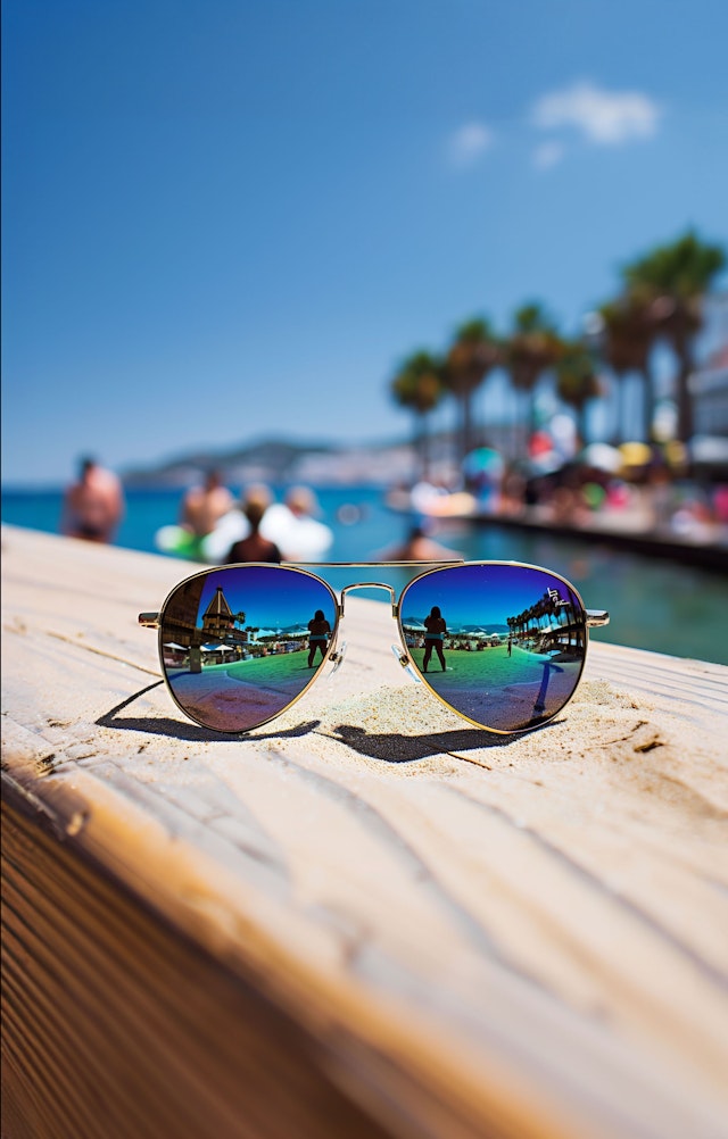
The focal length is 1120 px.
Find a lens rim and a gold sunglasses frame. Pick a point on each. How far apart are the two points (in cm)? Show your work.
Lens rim: at (513, 567), depth ≈ 34.3 cm
Gold sunglasses frame: at (339, 613), depth ≈ 35.4 cm
Offset across the image ≈ 5.5 cm
Depth offset = 35.4 - 34.3 = 1.1 cm
Straight-line distance = √(offset across the image² + depth offset²) = √(5.5² + 1.1²) = 5.6 cm
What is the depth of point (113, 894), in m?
0.214
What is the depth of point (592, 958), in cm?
18.8
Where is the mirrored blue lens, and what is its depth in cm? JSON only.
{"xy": [497, 640], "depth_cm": 33.1}
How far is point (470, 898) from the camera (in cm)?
20.1
